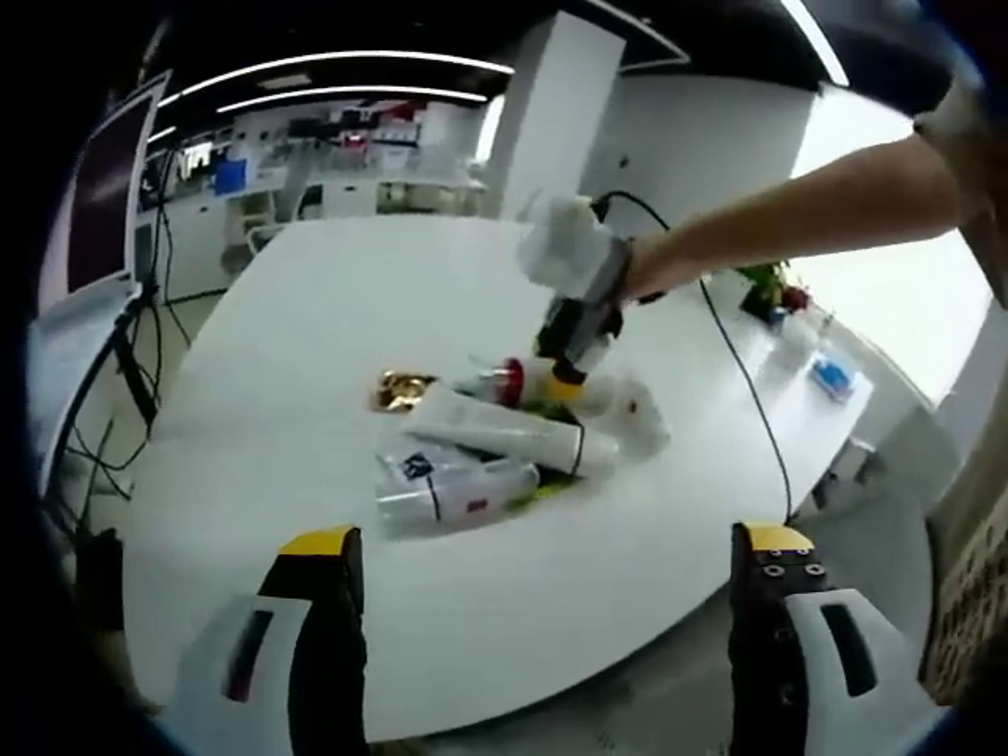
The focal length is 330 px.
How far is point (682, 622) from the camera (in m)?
0.196
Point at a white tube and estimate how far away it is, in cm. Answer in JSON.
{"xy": [452, 418], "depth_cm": 29.5}
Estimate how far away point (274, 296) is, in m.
0.412
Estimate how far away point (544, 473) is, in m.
0.293
